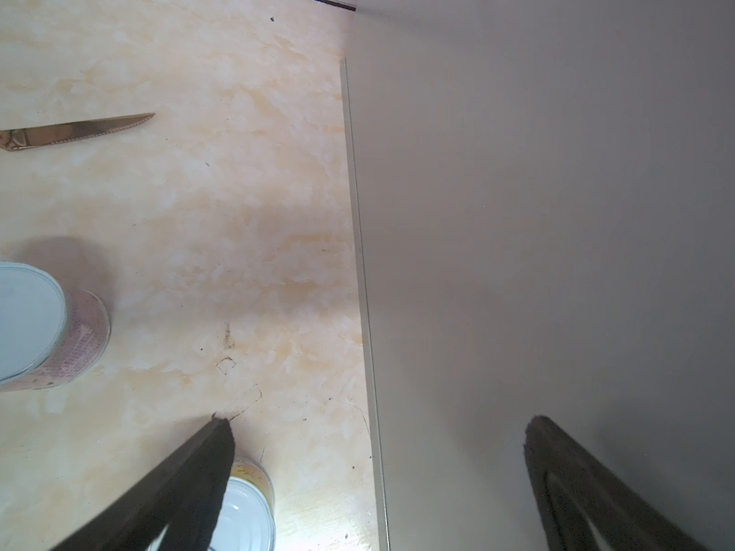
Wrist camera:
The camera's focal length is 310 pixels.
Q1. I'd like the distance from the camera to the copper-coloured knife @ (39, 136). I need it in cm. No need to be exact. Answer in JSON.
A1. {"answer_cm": 29}

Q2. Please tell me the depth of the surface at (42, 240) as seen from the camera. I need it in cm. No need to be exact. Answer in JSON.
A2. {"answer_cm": 27}

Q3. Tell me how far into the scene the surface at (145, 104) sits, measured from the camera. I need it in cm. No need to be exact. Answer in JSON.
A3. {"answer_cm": 33}

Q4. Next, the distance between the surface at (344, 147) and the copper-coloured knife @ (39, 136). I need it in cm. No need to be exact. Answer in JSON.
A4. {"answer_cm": 29}

